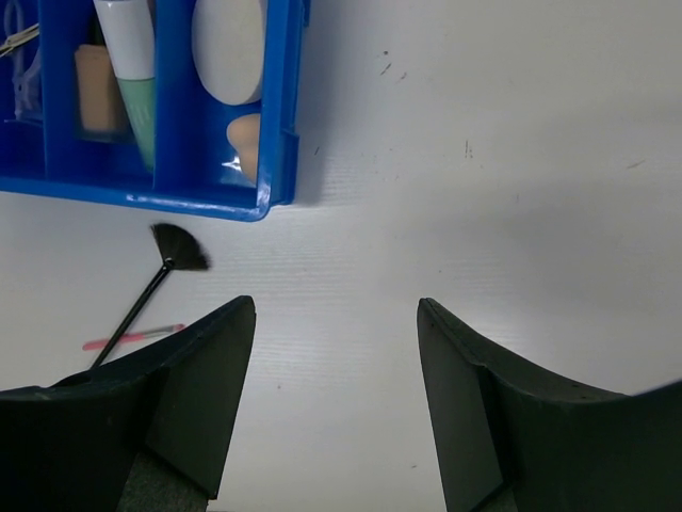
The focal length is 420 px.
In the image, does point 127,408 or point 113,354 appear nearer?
point 127,408

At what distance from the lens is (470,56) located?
304mm

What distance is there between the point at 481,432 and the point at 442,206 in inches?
10.46

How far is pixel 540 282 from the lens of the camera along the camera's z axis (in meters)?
0.33

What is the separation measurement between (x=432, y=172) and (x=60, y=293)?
352 mm

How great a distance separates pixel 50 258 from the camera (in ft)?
1.24

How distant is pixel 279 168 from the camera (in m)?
0.28

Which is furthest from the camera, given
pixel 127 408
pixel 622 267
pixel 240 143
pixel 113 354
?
pixel 113 354

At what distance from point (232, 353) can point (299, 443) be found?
301 millimetres

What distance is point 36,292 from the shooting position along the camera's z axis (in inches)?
15.22

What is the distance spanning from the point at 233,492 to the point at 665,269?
42.8 cm

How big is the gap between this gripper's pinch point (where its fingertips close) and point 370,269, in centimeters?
19.7

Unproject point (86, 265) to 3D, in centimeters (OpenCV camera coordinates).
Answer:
(-23.8, 1.1, 37.5)

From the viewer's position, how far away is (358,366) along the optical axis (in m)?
0.36

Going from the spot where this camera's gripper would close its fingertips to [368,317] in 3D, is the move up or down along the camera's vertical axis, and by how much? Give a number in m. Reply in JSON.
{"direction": "down", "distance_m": 0.035}

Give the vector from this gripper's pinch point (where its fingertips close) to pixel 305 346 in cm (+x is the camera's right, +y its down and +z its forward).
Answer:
(-3.4, 6.2, 21.6)

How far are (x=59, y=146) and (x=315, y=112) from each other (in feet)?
0.63

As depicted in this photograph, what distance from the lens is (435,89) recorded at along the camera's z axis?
1.021 feet

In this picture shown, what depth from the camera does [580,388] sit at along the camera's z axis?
0.07m

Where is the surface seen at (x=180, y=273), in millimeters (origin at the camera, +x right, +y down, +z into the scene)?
(-149, 18, 365)

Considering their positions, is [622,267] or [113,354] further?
[113,354]

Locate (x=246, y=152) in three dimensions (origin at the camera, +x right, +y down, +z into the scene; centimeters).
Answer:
(-7.3, -7.1, 29.5)

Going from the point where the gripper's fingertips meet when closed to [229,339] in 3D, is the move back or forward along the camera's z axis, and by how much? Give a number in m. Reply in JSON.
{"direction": "back", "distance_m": 0.030}

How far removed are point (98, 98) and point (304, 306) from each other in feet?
0.73

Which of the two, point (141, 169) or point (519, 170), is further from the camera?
point (141, 169)

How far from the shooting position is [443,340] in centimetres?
10.5

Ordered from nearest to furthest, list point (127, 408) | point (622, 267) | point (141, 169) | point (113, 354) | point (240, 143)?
point (127, 408) < point (240, 143) < point (622, 267) < point (141, 169) < point (113, 354)
